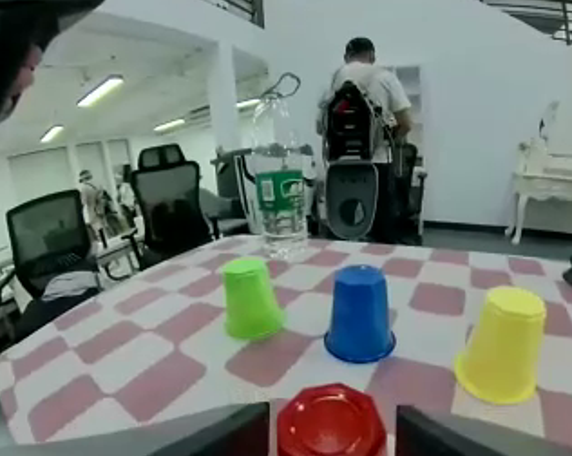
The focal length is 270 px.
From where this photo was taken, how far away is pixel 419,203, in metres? Along the camera's viewing axis, pixel 419,203 is 2.209m out.
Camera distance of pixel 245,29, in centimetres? Relative to the camera, pixel 245,29 sits at a depth of 292.8cm.
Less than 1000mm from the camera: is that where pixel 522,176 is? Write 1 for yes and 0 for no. 0
